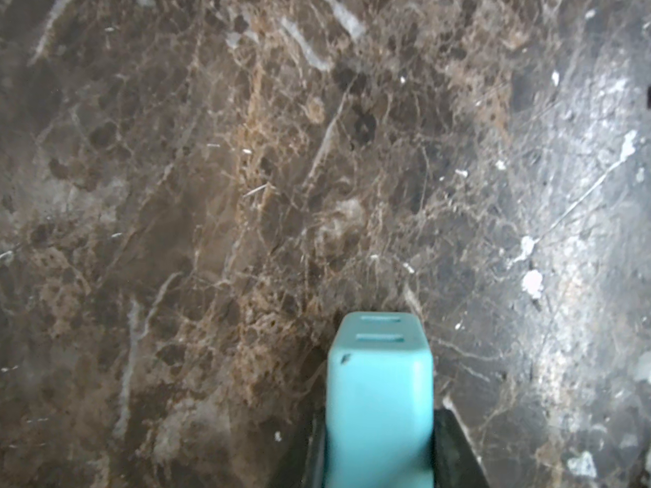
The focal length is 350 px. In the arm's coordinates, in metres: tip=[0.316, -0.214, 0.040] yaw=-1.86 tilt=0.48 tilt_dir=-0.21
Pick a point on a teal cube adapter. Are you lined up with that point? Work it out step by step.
Teal cube adapter: at (378, 399)
Going straight down, the gripper lands at: (377, 425)
Error right in the picture ≈ 0.001 m
Error up in the picture ≈ 0.015 m
Picture right, in the arm's axes = (cos(yaw), sin(yaw)) = (cos(-1.86), sin(-1.86)) = (-0.285, -0.958)
Picture up, in the arm's axes = (-sin(yaw), cos(yaw)) = (0.958, -0.285)
Move = error right * picture right + error up * picture up = 0.001 * (-0.285, -0.958) + 0.015 * (0.958, -0.285) = (0.014, -0.005) m
Goal = tip + move = (0.316, -0.214) + (0.014, -0.005) = (0.330, -0.219) m
Length of the move = sqrt(0.014^2 + (-0.005)^2) = 0.015 m
Lined up (within 0.02 m)? 0.015 < 0.02, so yes
